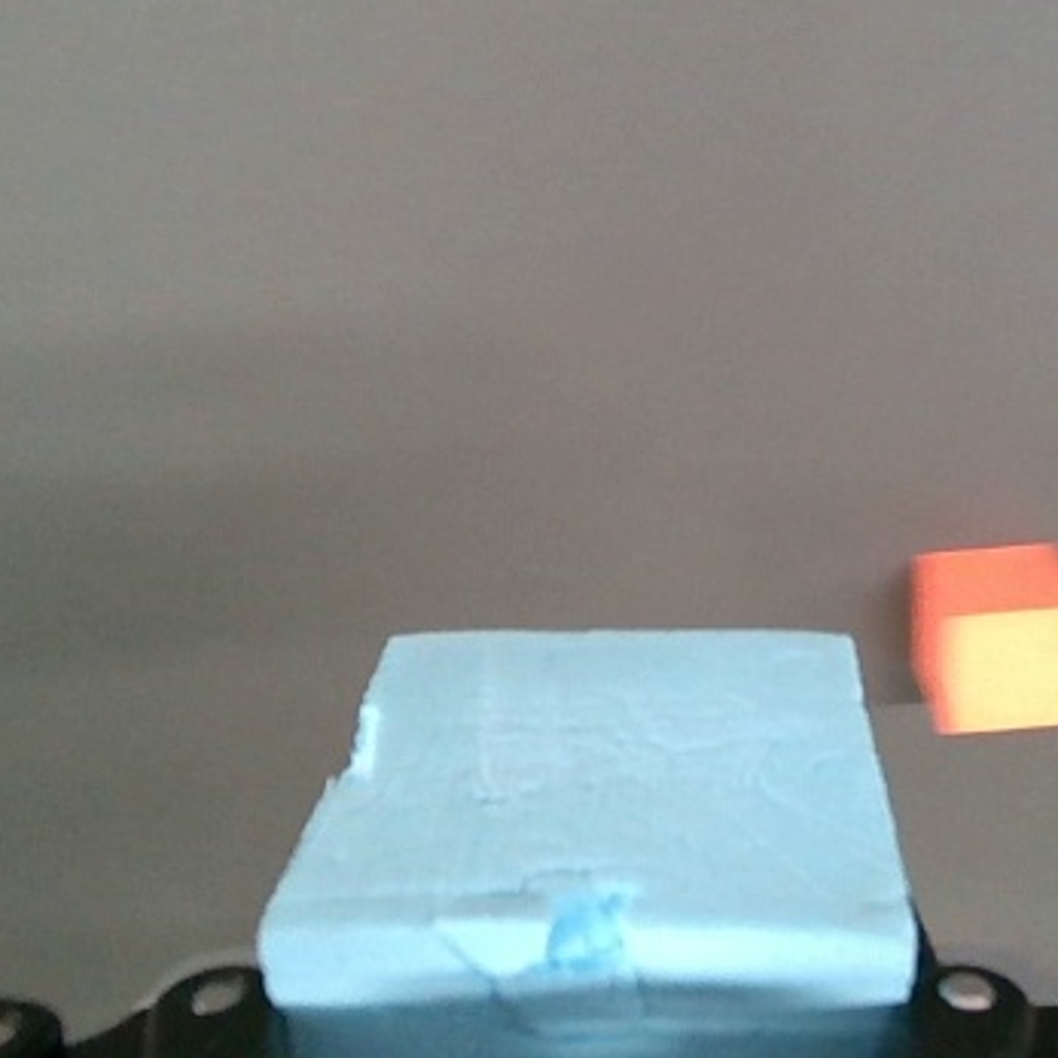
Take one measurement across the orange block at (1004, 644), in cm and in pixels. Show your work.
Actual size ~ 8.6 cm
Opposite edges: (1004, 547), (1004, 730)
Apparent size = 730 - 547 = 183 px
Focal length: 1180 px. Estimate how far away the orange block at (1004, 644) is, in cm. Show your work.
Distance from the camera = focal length * actual size / apparent size = 1180 * 8.6 / 183 = 55.5 cm
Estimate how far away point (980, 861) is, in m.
0.65
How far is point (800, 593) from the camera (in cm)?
57.6
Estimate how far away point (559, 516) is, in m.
0.56
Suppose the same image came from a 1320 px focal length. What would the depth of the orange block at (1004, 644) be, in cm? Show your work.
Distance from the camera = focal length * actual size / apparent size = 1320 * 8.6 / 183 = 62.0 cm
